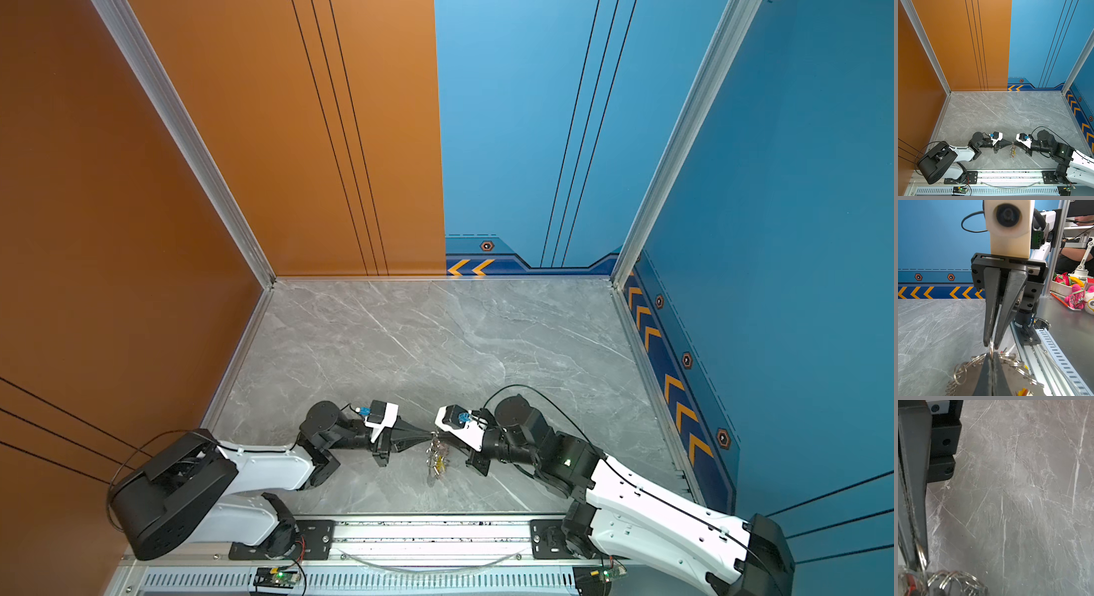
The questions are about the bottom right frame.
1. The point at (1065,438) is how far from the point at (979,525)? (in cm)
They're about 29.4 centimeters apart.
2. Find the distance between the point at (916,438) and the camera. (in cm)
It's 10.9 centimeters away.
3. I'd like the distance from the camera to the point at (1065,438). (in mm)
Maybe 522 millimeters.
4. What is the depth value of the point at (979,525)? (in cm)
It's roughly 34.0 centimeters from the lens.
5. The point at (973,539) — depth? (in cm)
The point at (973,539) sits about 32.4 centimeters away.
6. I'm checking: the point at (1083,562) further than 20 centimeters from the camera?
yes
